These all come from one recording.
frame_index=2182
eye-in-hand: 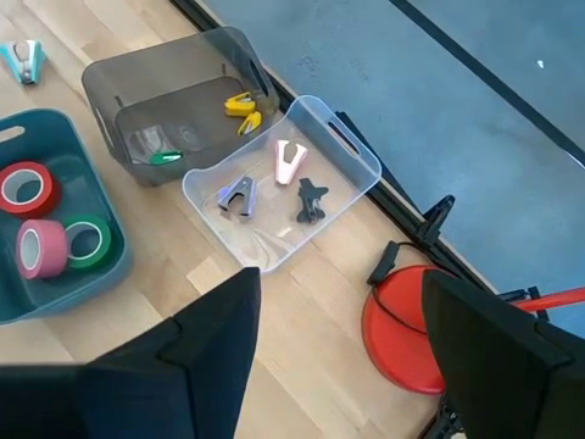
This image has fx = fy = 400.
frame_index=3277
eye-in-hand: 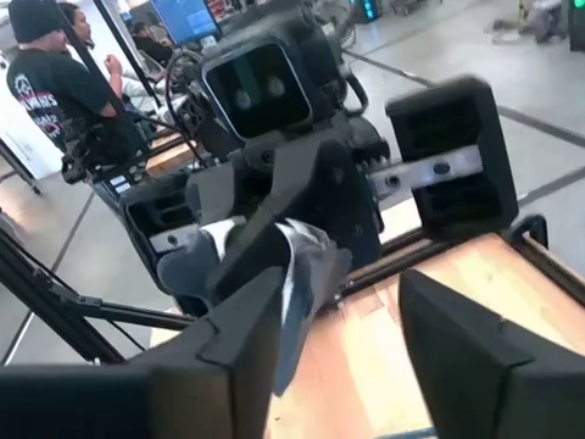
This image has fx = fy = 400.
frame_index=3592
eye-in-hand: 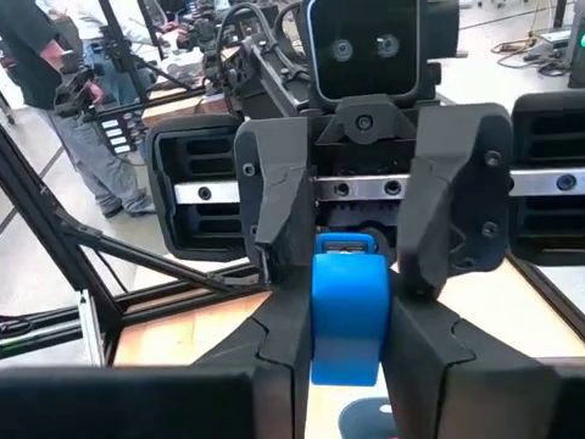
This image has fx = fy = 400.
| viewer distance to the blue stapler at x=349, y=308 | 3.4 in |
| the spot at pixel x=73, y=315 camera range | 30.4 in |
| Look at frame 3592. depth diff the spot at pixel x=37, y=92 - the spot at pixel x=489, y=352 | 71.5 in |
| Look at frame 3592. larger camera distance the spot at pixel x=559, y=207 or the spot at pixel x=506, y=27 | the spot at pixel x=506, y=27 |
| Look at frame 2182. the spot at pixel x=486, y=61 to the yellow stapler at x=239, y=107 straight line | 66.6 in |
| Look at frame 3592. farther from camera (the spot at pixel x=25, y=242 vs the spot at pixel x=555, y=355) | the spot at pixel x=25, y=242 |
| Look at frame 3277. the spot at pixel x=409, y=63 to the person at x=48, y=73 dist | 144.6 in |
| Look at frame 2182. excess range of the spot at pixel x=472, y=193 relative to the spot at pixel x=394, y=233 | 40.2 in |
